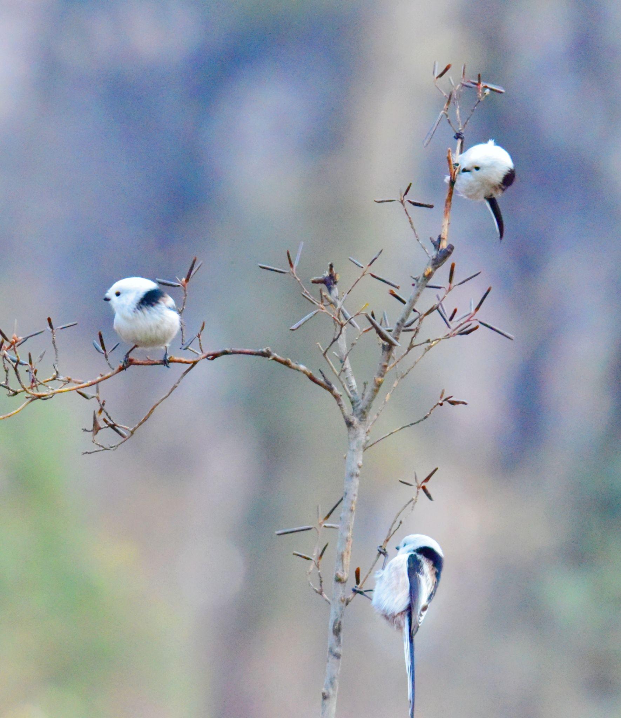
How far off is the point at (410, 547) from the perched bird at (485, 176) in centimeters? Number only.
33.0
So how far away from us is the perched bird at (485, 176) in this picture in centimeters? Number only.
82.1
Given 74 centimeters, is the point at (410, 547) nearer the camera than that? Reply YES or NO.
NO.
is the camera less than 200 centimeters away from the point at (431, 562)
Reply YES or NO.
YES.
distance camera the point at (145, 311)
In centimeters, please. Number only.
83.1
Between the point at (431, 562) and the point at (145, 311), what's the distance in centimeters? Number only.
33.5
